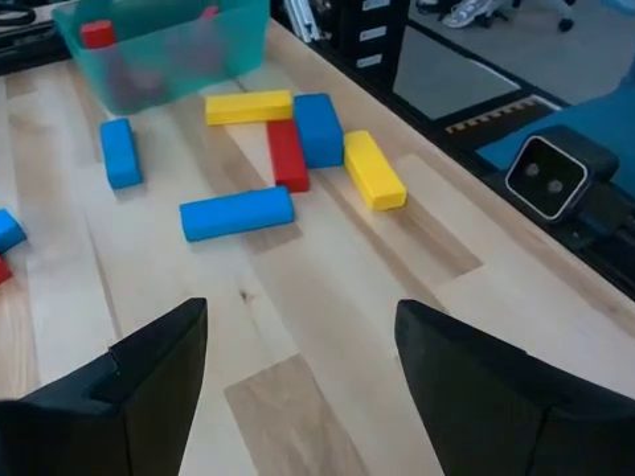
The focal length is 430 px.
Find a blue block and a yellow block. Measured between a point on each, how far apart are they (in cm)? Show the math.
Blue block: pixel (258, 209), depth ≈ 28.8 cm
Yellow block: pixel (376, 180), depth ≈ 30.0 cm
Gap across the image ≈ 8.5 cm
Depth gap = 30.0 - 28.8 = 1.2 cm
Distance = √(gap across the image² + depth gap²) = √(8.5² + 1.2²) = 8.6 cm
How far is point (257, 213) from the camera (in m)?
0.287
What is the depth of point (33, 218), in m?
0.314
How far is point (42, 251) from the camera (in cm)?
29.2
